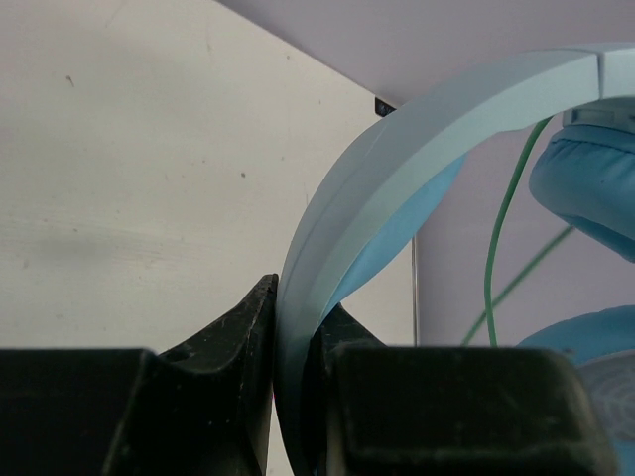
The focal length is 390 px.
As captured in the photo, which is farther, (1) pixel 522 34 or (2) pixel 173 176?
(1) pixel 522 34

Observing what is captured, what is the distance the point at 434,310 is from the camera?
0.776 metres

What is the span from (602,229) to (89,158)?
40.2 centimetres

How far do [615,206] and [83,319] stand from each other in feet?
1.304

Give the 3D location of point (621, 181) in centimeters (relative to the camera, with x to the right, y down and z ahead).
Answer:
(8.5, -1.6, 10.5)

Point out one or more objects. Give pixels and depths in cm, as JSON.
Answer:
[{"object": "ear cups", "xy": [595, 189], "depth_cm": 11.0}, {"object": "headband", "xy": [327, 248], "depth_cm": 8.7}]

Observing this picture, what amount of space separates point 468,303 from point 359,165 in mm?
714

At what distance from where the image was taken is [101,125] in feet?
1.252

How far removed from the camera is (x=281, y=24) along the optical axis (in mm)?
536

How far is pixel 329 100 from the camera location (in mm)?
618

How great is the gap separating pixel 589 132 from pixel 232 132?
427mm

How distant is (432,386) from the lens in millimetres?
32

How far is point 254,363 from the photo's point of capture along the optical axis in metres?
0.070

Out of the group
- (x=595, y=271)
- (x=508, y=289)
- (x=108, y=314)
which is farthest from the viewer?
(x=508, y=289)

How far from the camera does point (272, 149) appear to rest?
20.81 inches

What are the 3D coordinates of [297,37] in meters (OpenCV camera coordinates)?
(-0.019, -0.296, 0.560)

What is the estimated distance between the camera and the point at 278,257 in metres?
0.523

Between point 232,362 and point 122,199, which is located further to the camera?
point 122,199
